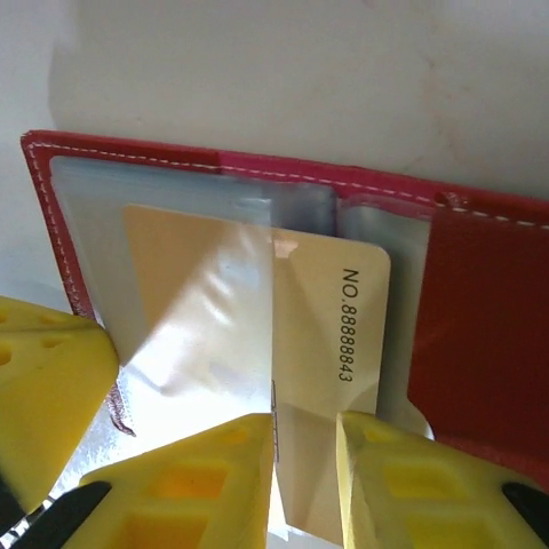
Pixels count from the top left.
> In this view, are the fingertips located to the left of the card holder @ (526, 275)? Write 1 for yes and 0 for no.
1
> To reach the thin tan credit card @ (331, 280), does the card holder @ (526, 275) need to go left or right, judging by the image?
left
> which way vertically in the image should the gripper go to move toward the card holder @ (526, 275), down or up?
up
